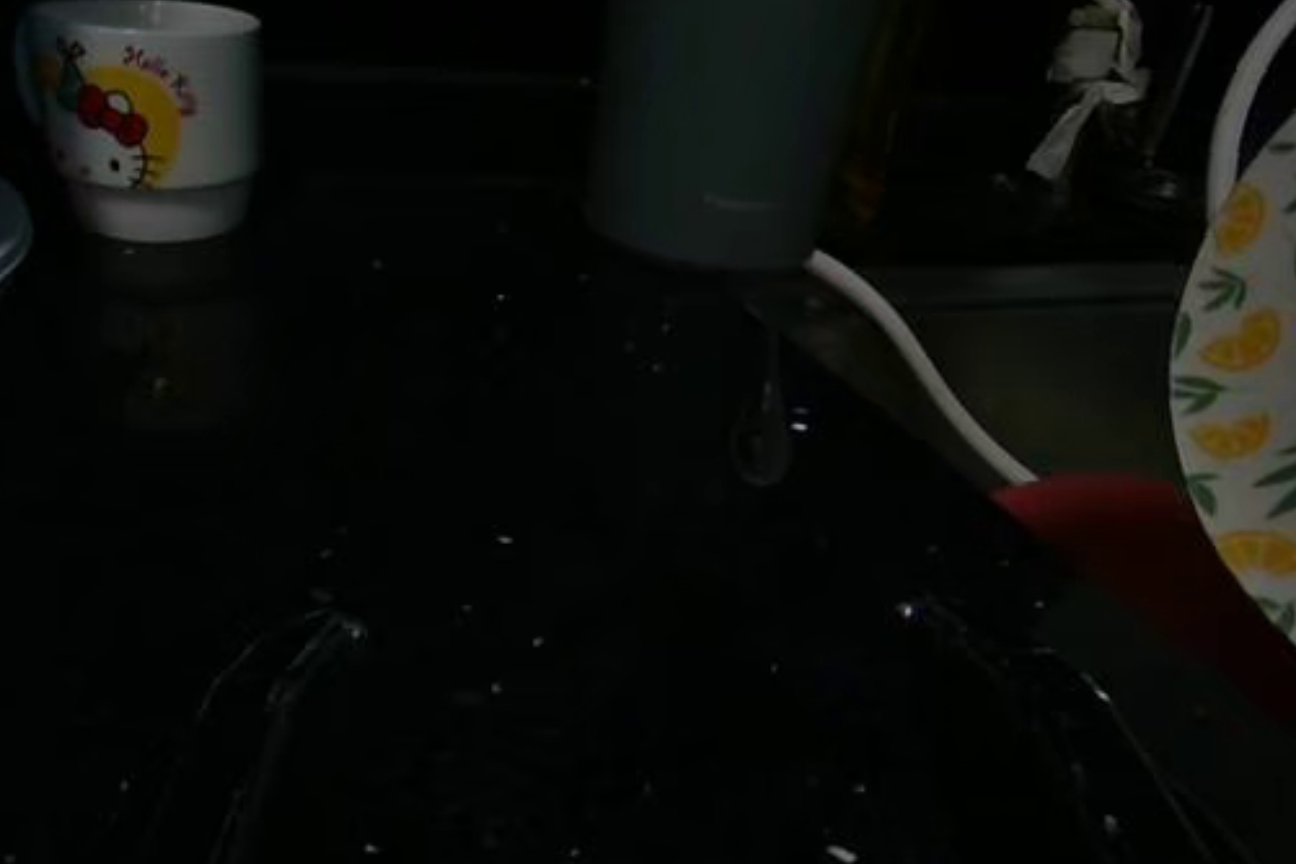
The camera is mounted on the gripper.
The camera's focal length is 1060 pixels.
In this photo, which way must the small white cup at 135,86 travel vertically to reach the plate at 1274,358: up or down? Down.
Measured against the plate at 1274,358, does the small white cup at 135,86 sit left or right in the frame? Left.
Is the small white cup at 135,86 less than 5.6 inches in width? Yes.
